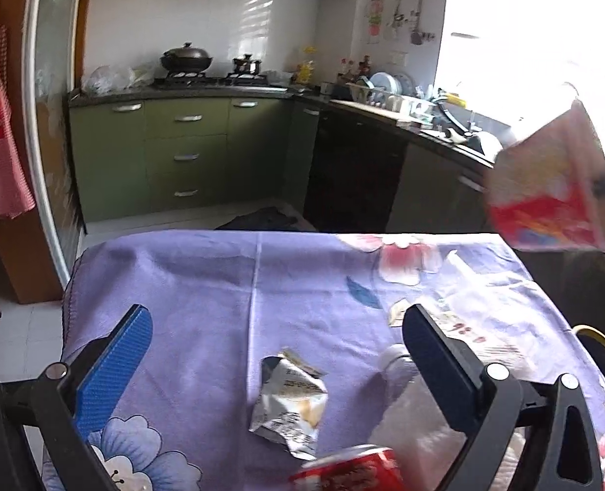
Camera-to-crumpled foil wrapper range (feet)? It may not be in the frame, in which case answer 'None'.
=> 0.6ft
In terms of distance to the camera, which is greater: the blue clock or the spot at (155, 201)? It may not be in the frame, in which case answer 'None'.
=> None
